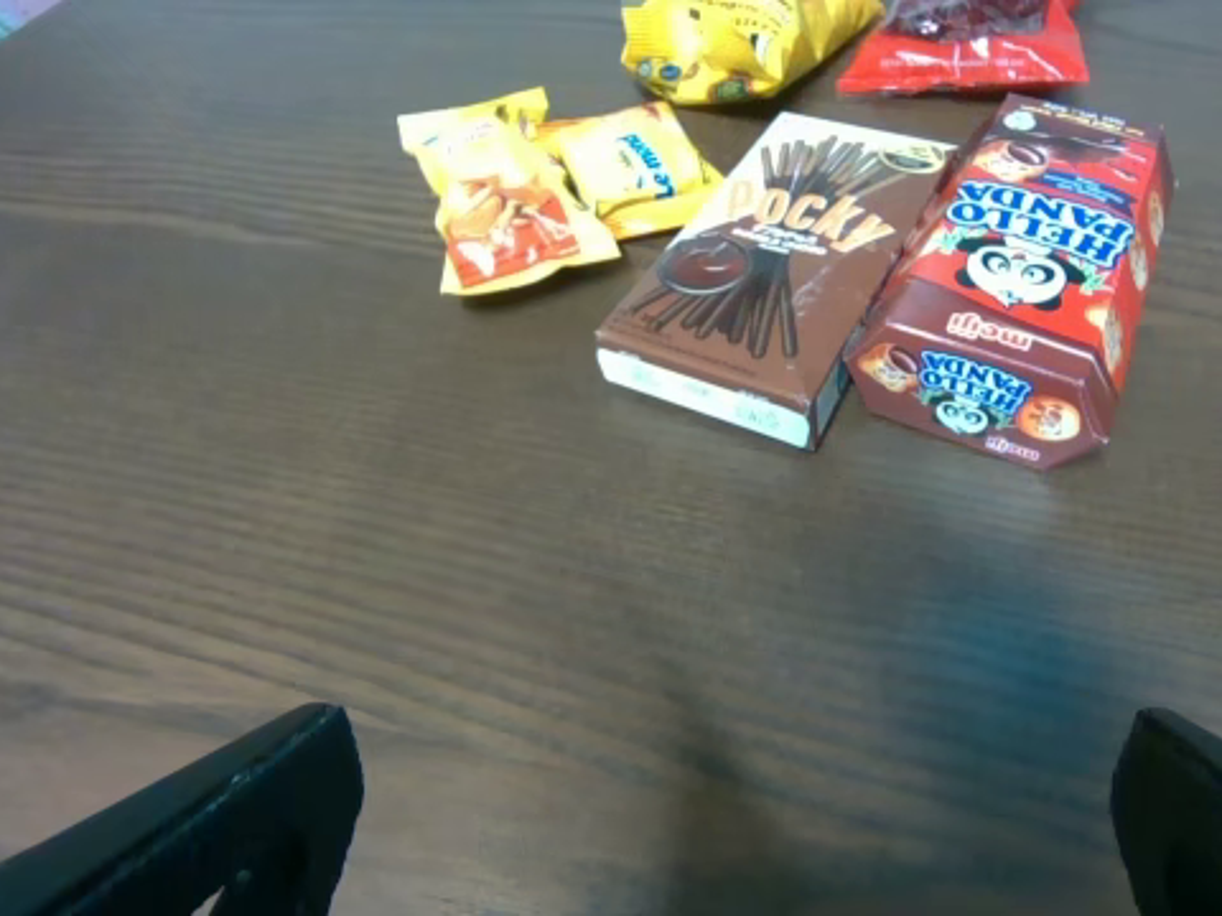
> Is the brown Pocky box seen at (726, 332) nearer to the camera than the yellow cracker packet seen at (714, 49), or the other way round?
Going with the brown Pocky box.
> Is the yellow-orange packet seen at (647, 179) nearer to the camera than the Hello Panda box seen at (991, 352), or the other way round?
Going with the Hello Panda box.
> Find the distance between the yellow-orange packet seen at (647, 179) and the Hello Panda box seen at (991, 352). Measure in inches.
I'd say 6 inches.
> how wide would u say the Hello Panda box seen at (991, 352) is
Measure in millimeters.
Close to 77 millimeters.
